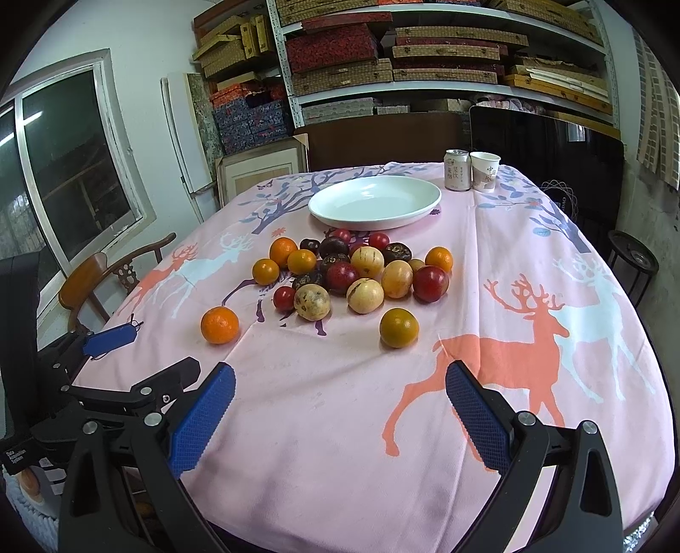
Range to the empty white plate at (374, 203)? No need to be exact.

~47 cm

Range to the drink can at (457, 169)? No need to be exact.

~46 cm

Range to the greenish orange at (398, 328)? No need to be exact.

~21 cm

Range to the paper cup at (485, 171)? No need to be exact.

~43 cm

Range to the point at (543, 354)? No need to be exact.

~18 cm

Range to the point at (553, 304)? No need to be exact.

~21 cm

